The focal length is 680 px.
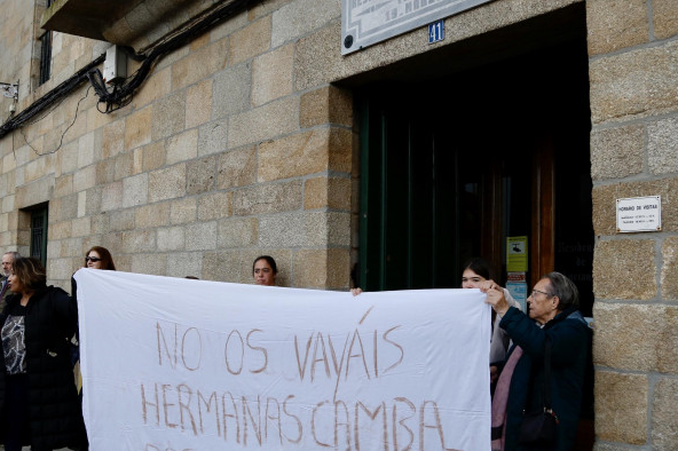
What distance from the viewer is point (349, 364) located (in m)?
3.26

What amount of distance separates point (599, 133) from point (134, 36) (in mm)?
5066

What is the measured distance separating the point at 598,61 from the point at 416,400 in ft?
5.53

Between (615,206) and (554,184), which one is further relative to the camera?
(554,184)

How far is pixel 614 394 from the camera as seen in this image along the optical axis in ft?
9.48

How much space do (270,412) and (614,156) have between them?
6.51ft

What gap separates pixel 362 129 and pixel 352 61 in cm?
48

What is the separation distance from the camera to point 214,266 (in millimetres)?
5431

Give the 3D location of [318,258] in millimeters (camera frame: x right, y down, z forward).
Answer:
(-136, 213, 4442)

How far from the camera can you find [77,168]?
7.90m

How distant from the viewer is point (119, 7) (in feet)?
21.3

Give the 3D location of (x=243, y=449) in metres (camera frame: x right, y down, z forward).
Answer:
(-0.49, 1.14, 3.43)

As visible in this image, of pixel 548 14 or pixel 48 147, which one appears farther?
pixel 48 147

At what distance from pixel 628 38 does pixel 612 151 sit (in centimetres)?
48

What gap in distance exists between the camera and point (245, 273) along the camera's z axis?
5.11m

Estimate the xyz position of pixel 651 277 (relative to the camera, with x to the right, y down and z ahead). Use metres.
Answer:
(1.24, 0.21, 2.84)

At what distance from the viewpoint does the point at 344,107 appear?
4584 millimetres

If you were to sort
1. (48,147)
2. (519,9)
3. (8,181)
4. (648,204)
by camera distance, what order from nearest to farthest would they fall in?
(648,204), (519,9), (48,147), (8,181)

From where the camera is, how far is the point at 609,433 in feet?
9.46

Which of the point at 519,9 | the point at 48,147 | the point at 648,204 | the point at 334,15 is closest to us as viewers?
the point at 648,204

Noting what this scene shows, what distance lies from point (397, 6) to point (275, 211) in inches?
64.1

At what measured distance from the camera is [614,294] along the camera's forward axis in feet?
9.66

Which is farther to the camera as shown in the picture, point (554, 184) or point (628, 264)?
point (554, 184)
